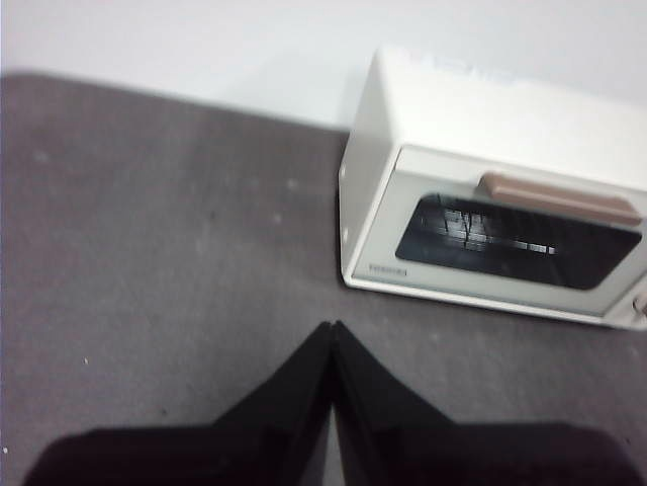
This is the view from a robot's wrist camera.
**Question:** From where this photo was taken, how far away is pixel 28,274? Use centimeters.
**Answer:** 43.1

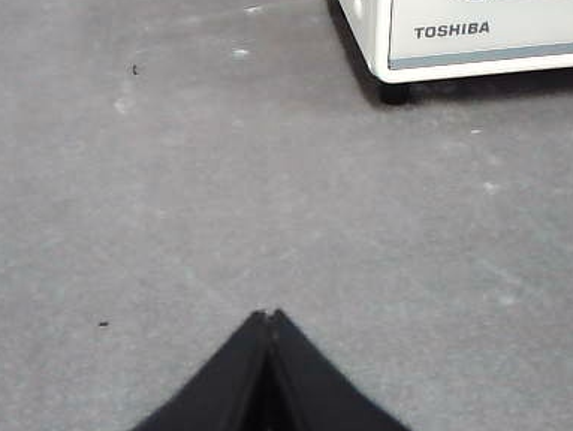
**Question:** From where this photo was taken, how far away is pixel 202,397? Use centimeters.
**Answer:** 9.6

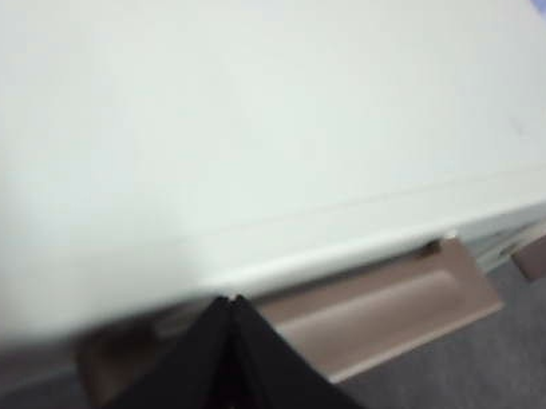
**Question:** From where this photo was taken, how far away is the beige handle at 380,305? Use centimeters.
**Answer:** 17.5

